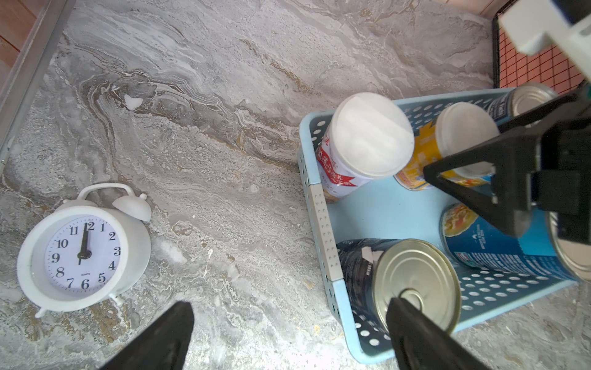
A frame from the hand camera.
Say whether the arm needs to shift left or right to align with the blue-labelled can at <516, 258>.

Right.

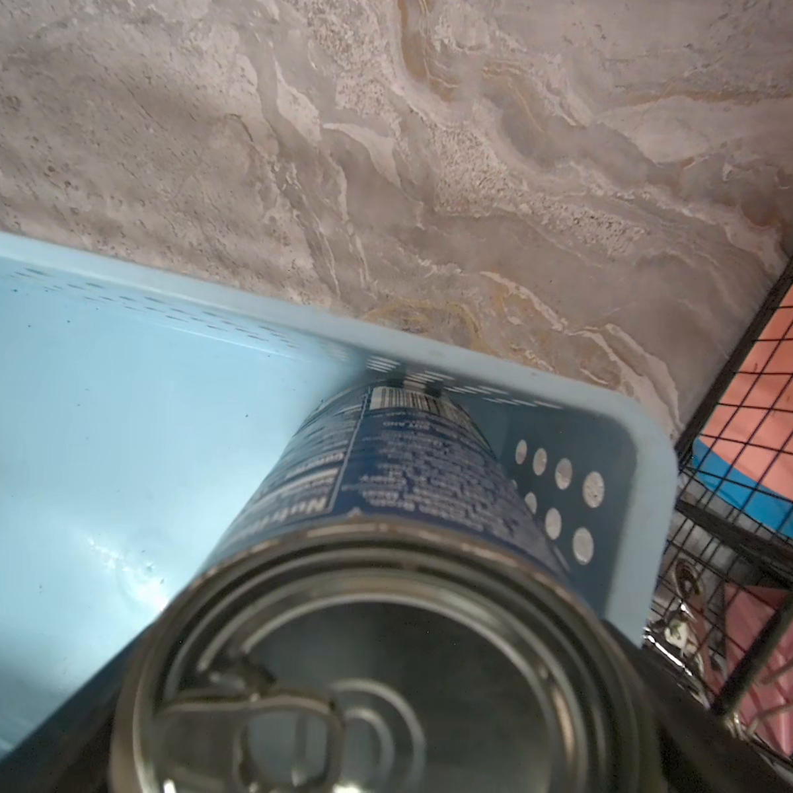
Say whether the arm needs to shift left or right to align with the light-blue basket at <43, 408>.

Left.

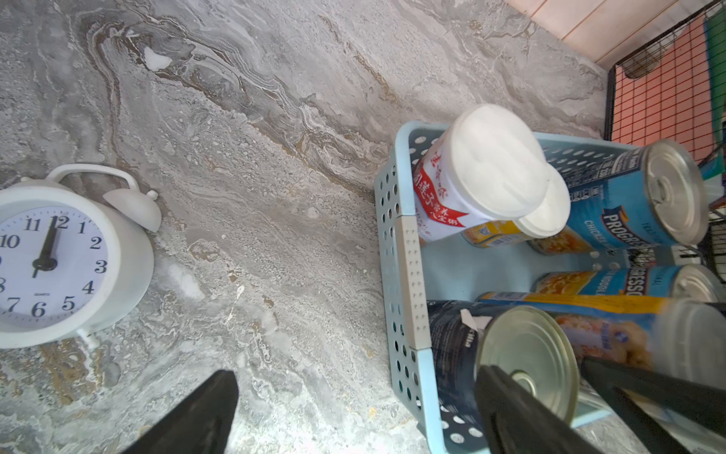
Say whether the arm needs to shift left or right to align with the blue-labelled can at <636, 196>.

Right.

